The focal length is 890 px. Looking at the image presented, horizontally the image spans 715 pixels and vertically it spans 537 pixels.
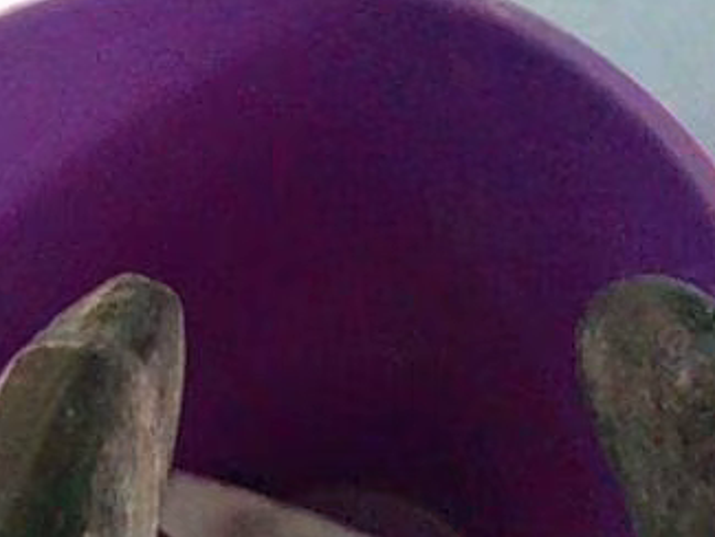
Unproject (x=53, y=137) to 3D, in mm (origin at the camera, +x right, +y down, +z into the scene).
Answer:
(-98, -42, 280)

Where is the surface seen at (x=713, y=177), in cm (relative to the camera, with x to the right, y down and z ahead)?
(7.4, -1.9, 18.9)

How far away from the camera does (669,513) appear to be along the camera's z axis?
0.269 feet

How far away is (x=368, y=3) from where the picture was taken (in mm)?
243

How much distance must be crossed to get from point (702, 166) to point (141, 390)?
150 mm

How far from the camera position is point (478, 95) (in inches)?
9.66

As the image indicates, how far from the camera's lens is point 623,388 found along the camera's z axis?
0.093m

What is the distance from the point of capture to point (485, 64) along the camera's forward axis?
0.774 ft

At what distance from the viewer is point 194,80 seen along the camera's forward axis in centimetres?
27.8

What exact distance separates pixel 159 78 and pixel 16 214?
0.218 ft

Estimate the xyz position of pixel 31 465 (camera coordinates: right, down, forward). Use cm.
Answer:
(-2.3, 1.4, 6.2)

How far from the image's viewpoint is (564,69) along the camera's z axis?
8.45 inches

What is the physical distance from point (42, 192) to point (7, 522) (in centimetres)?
24.8

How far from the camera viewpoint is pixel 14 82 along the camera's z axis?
265 millimetres

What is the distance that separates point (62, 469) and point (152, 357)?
0.020 m

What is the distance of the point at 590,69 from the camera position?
0.687 ft

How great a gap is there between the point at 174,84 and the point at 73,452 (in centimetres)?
22.9
